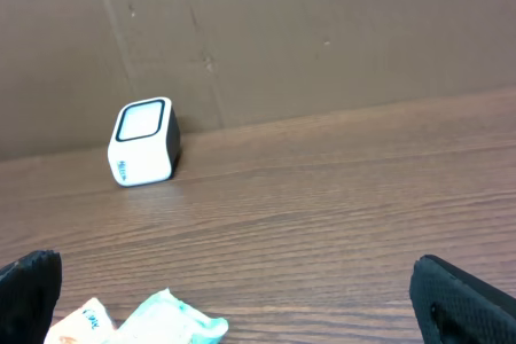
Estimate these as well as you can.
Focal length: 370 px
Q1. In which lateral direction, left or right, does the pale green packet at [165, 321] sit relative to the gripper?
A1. left

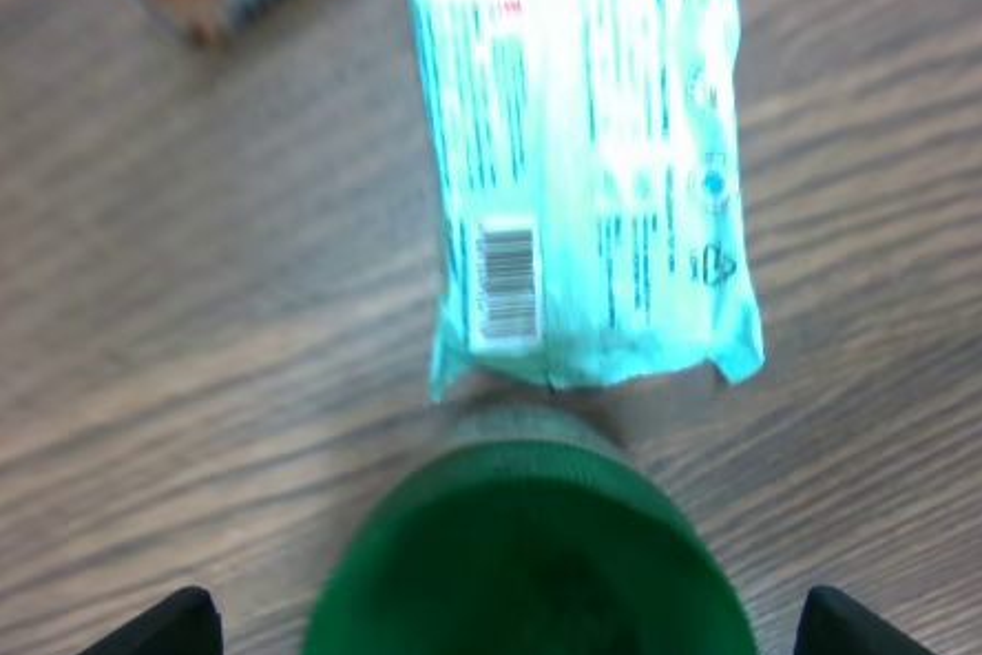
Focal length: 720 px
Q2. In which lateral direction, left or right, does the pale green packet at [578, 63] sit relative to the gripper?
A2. right

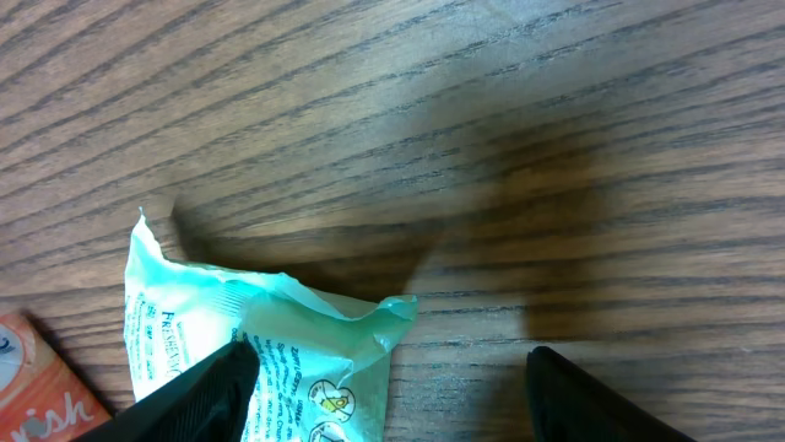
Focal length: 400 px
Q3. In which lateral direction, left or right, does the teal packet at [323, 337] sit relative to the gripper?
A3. left

